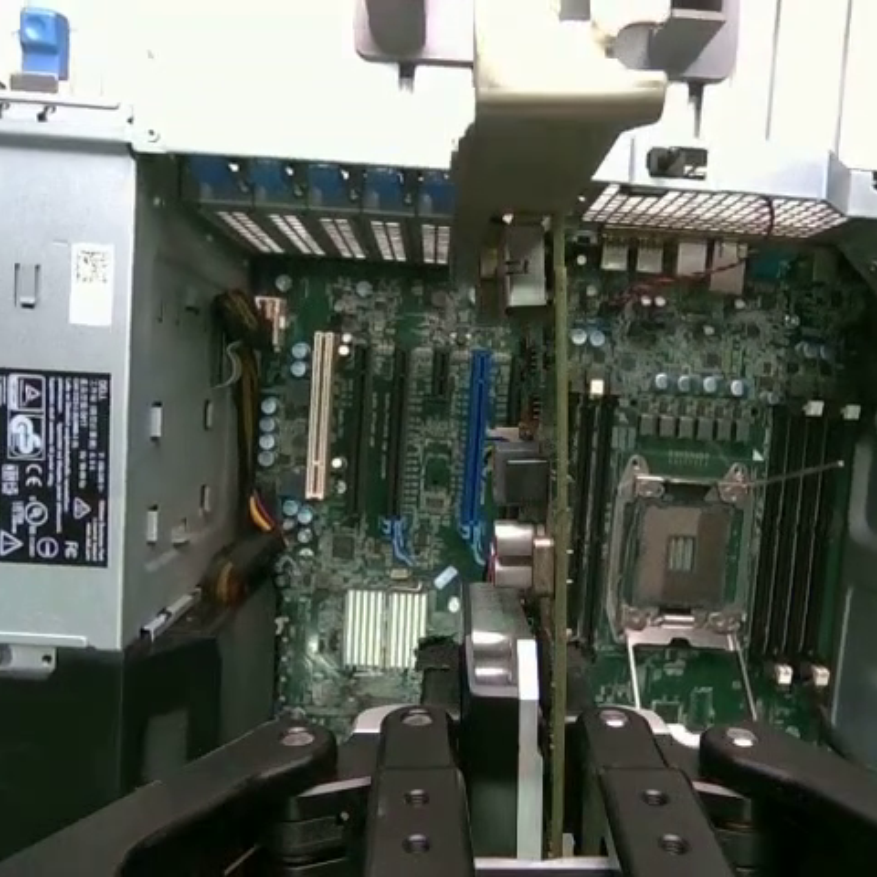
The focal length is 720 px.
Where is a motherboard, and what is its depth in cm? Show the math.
Position in the image: (711, 406)
Opposite edges: (260, 484), (844, 486)
Size in the image = √((844 - 260)² + (486 - 484)²) = 584 px
Actual size ≈ 31.7 cm
Depth = focal length × actual size / size in the image = 720 × 31.7 / 584 = 39.1 cm
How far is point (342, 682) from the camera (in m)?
0.391
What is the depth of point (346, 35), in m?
0.388
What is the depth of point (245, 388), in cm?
36.1
